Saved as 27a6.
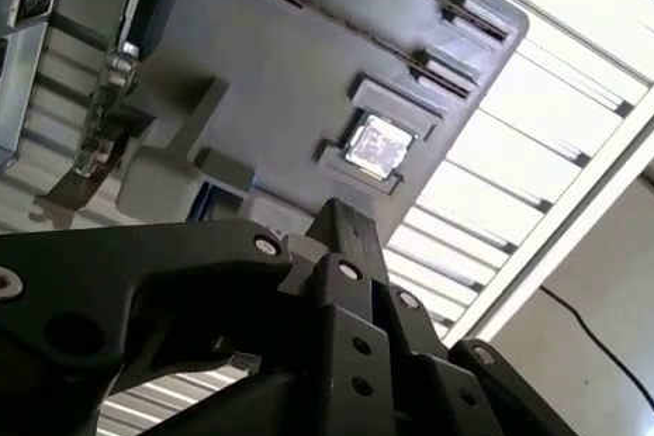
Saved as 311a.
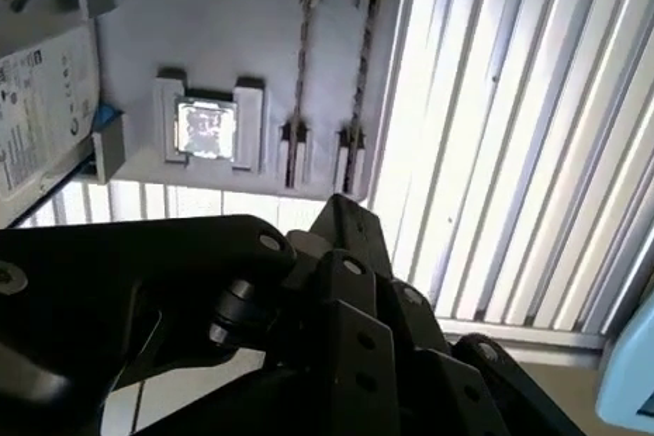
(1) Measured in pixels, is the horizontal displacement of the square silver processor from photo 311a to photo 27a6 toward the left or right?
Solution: right
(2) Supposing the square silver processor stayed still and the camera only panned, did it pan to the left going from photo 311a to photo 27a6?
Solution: yes
